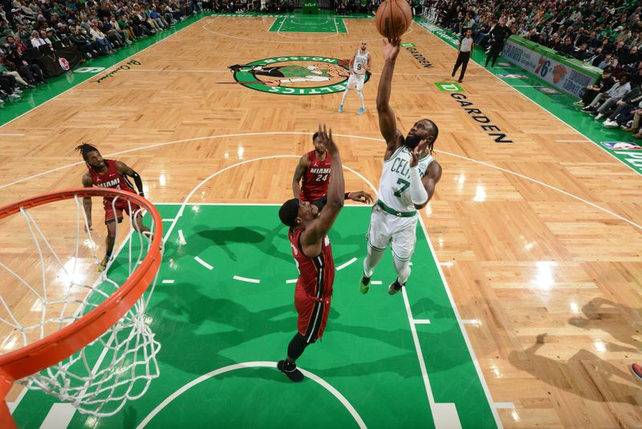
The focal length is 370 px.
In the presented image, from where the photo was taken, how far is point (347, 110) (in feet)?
33.5

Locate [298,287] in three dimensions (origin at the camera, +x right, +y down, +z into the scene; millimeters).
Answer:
(-197, 648, 3287)

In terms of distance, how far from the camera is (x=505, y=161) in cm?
779

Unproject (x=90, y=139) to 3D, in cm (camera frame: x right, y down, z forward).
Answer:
(-516, -168, 823)

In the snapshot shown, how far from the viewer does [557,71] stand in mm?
12422

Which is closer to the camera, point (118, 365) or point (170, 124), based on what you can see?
point (118, 365)

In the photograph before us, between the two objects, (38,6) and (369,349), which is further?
(38,6)

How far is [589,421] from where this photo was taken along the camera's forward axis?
3381 millimetres

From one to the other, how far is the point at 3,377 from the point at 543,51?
16189 mm

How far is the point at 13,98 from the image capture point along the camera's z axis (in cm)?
1045

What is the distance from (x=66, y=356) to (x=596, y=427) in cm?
426

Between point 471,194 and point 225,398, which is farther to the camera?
point 471,194

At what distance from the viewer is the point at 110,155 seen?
24.8ft

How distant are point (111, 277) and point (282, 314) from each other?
2335mm

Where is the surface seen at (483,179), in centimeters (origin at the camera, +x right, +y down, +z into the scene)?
(316, -68, 715)

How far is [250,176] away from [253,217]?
1392 millimetres

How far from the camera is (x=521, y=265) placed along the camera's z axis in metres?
5.17

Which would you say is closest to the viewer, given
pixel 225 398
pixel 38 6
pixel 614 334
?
pixel 225 398

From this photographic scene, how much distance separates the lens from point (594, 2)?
55.5ft

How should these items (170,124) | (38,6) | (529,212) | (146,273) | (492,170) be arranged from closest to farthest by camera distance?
(146,273)
(529,212)
(492,170)
(170,124)
(38,6)

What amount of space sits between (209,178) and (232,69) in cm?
802

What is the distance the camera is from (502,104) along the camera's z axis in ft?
35.8

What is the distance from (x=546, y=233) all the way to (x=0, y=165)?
9.97 metres
